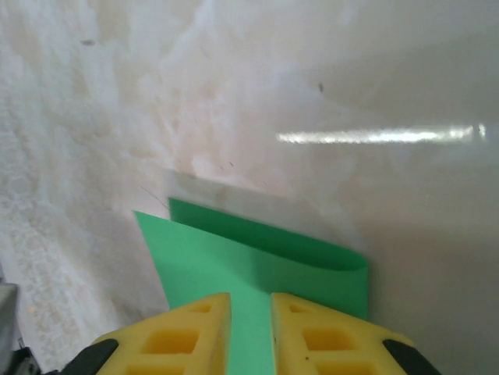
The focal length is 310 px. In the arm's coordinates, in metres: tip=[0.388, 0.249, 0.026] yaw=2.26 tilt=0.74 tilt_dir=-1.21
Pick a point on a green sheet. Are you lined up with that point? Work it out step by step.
Green sheet: pixel (234, 251)
Where the gripper would land, going straight down: (278, 288)
Gap right in the picture ≈ -0.021 m
Gap up in the picture ≈ 0.008 m
Picture right, in the arm's axes = (cos(yaw), sin(yaw)) = (cos(2.26), sin(2.26)) = (-0.636, 0.772)
Picture up, in the arm's axes = (-sin(yaw), cos(yaw)) = (-0.772, -0.636)
Move = gap right · picture right + gap up · picture up = -0.021 · (-0.636, 0.772) + 0.008 · (-0.772, -0.636) = (0.007, -0.021) m
New position = tip + move = (0.388, 0.249) + (0.007, -0.021) = (0.395, 0.228) m
Distance to move = √(0.007² + (-0.021)²) = 0.022 m
Lined up (within 0.02 m)? 0.022 ≥ 0.02, so no
